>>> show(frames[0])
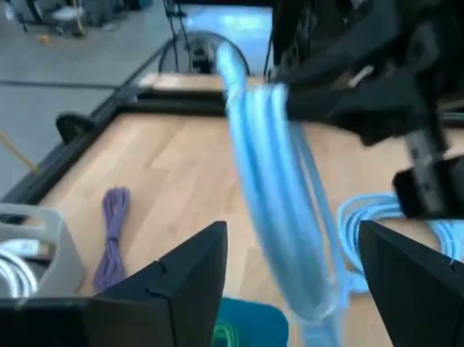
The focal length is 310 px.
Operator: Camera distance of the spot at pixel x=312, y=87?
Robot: 16.4 cm
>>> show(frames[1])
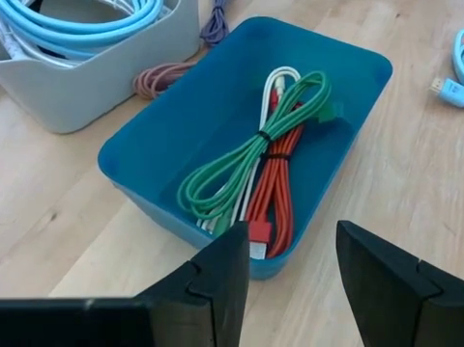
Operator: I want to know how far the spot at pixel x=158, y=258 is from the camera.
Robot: 21.9 cm
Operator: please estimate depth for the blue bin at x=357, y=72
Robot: 24.5 cm
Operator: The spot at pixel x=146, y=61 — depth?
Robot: 30.1 cm
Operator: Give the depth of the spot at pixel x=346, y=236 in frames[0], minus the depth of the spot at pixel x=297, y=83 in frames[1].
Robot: 8.6 cm
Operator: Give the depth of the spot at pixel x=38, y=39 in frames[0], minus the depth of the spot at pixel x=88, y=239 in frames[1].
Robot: 364.2 cm
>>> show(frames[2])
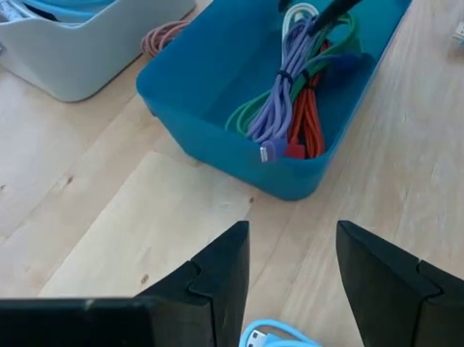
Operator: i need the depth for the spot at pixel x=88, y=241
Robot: 21.9 cm
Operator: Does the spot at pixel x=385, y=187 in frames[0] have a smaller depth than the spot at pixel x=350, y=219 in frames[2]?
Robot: no
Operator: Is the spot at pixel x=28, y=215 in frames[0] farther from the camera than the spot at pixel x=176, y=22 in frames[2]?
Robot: yes
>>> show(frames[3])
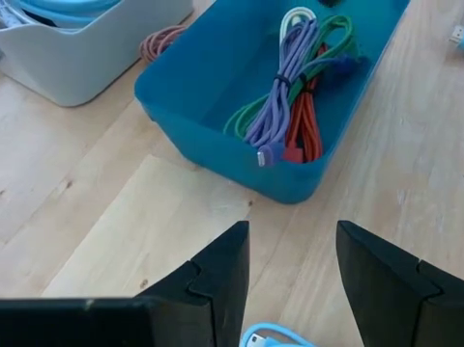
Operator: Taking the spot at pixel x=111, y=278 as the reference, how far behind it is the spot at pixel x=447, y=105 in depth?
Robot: 3.1 cm
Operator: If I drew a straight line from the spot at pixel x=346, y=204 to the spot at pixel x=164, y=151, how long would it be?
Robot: 14.3 cm
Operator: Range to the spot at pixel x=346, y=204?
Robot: 20.7 cm
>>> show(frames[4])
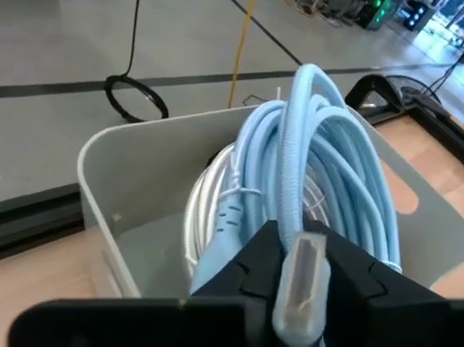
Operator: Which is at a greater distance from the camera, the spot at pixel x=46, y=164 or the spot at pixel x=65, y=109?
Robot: the spot at pixel x=65, y=109
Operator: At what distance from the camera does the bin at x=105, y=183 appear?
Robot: 14.5 cm
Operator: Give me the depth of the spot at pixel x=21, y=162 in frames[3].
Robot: 26.4 cm
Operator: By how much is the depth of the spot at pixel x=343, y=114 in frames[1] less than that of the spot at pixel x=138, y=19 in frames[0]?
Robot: 402.4 cm
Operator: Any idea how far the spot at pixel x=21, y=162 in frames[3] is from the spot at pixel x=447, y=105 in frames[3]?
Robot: 34.5 cm
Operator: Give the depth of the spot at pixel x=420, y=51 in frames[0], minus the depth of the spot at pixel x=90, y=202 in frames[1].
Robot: -9.5 cm
